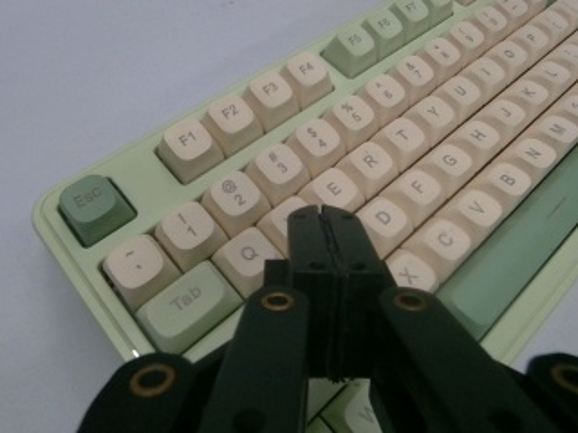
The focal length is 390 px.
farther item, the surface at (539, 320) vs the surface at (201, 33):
the surface at (201, 33)
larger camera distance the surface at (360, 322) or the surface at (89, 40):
the surface at (89, 40)
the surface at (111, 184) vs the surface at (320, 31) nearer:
the surface at (111, 184)
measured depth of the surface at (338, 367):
3 inches
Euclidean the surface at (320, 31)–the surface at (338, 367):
8 inches
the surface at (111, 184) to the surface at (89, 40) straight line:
6 inches
